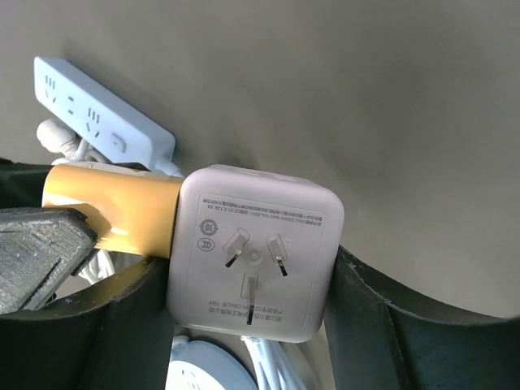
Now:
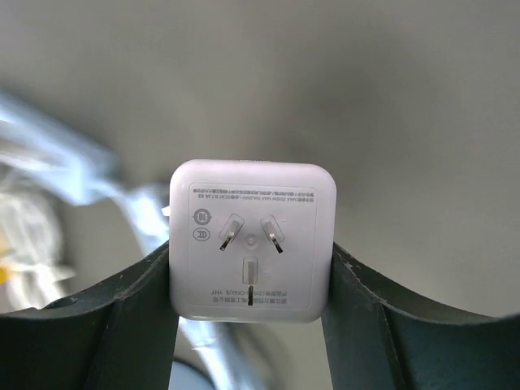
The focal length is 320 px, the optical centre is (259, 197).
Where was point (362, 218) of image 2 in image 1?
[437, 237]
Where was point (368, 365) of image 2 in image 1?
on the gripper
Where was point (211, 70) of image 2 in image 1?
[289, 63]
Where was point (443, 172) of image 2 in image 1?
out of view
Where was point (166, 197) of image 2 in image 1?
hidden
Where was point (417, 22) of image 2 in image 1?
out of view
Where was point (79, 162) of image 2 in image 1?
[143, 145]
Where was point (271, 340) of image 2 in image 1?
[316, 342]
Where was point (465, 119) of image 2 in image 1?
out of view
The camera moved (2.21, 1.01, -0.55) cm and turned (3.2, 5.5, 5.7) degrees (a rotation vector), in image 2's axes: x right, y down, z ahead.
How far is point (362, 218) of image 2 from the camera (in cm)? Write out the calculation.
In image 1: (437, 237)
Lens distortion: small
Without the rotation = (437, 237) rotated by (-3.2, -5.5, -5.7) degrees = (404, 237)
Disparity in x = 404 - 362 = 42 px
Pixels from centre = 404 - 259 = 145 px
Depth = (focal length × move right - pixels from centre × move ahead) / disparity = (320 × 2.21 - 145 × (-0.55)) / 42 = (707.2 - (-79.75)) / 42 = 786.95 / 42 = 18.7 cm
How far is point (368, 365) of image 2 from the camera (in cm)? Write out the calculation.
In image 1: it moves with the camera, so can't triangulate
Estimated depth ≈ 7.8 cm
